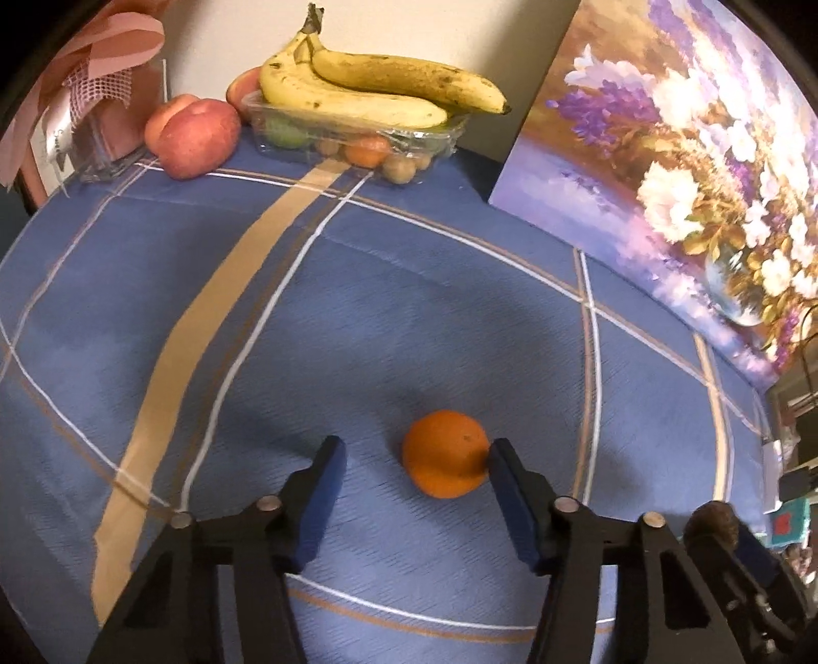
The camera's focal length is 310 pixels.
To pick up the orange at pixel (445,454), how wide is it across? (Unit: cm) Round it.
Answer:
4 centimeters
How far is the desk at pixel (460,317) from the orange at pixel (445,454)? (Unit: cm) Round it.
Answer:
9 centimeters
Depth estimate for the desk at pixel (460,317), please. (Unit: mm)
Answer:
178 millimeters
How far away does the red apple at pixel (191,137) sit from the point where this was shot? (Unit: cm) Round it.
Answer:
15 centimeters
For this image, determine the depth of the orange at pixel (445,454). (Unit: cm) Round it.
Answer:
12 centimeters
